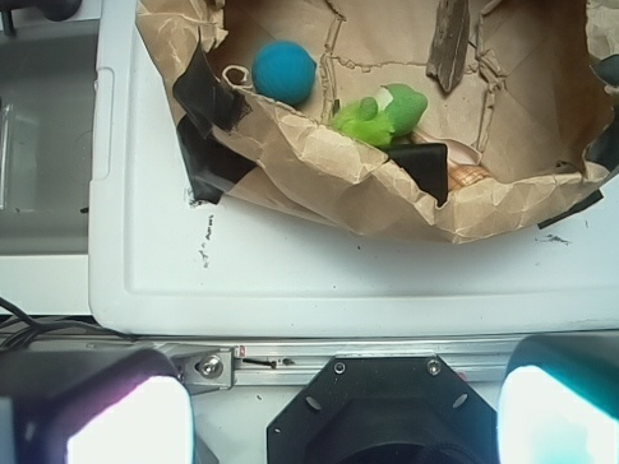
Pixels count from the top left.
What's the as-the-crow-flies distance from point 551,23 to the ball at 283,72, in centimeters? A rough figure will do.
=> It comes to 18 centimetres.
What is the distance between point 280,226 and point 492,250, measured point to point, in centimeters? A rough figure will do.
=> ~14 centimetres
